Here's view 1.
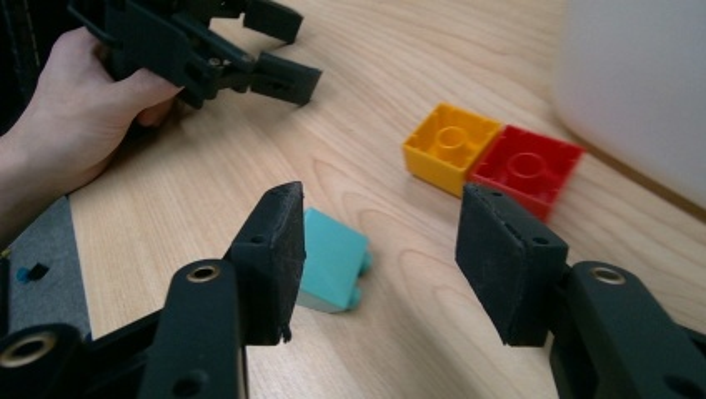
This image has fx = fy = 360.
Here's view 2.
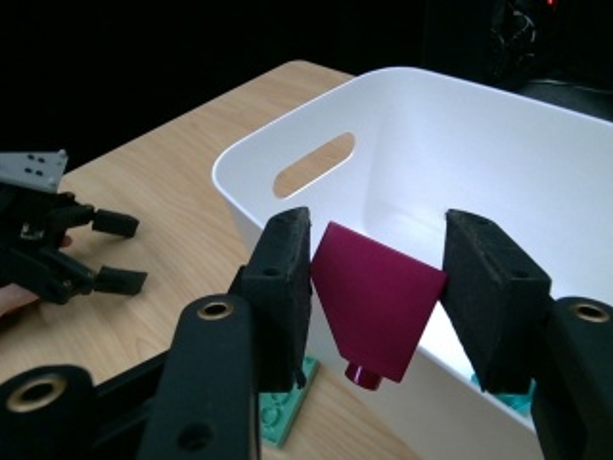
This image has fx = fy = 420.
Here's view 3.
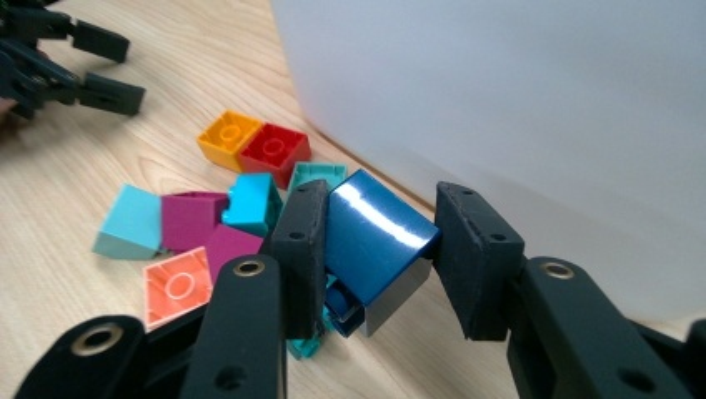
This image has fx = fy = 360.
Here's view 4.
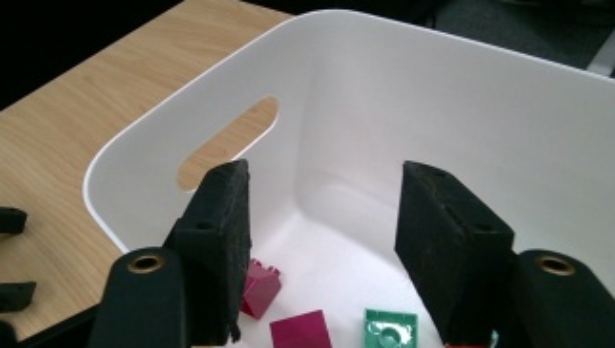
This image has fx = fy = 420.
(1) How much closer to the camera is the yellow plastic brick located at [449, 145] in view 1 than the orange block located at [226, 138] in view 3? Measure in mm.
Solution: 64 millimeters
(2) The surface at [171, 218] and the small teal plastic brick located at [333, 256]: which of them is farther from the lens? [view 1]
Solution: the surface at [171, 218]
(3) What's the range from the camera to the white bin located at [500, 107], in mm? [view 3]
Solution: 122 millimeters
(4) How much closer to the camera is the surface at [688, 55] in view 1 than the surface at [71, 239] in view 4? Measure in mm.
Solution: 237 millimeters
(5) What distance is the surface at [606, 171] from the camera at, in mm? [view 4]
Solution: 201 millimeters
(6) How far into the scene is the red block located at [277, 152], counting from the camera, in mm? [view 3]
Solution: 228 millimeters
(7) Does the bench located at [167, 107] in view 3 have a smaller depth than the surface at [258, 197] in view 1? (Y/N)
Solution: N
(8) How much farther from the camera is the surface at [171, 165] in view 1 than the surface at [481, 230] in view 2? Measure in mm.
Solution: 145 millimeters
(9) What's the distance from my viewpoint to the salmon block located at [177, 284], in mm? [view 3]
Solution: 174 millimeters
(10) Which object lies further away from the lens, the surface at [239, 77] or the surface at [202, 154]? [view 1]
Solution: the surface at [202, 154]
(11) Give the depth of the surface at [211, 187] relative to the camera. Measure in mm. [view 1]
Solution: 212 millimeters
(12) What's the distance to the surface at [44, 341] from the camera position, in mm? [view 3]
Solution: 182 millimeters
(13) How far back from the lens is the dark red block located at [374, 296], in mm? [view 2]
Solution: 96 millimeters
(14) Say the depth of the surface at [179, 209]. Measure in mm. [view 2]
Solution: 480 millimeters
